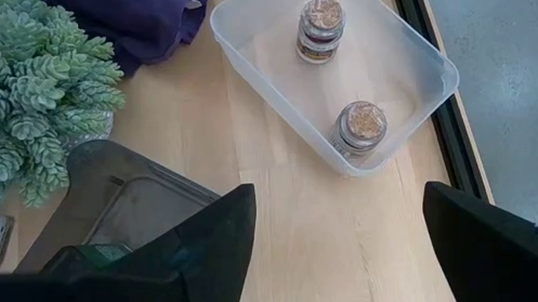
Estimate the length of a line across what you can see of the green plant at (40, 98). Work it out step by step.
True size ≈ 14.1 cm
Edges: (40, 0), (40, 204)
Size in the image = 204 - 0 = 204 px
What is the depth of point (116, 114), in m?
0.33
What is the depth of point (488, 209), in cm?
8.3
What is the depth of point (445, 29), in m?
1.36
